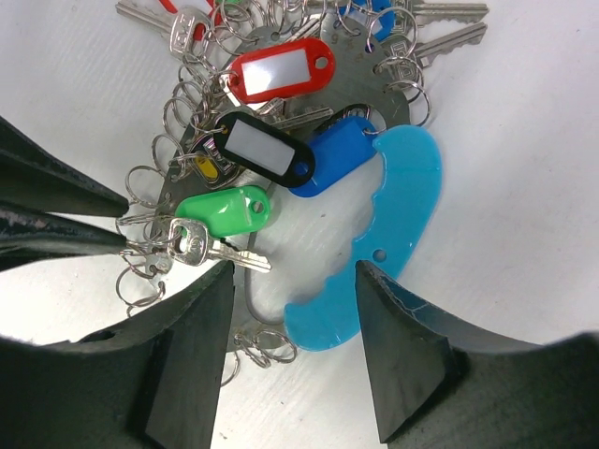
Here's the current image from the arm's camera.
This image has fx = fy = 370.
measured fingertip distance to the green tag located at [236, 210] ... 4.4 centimeters
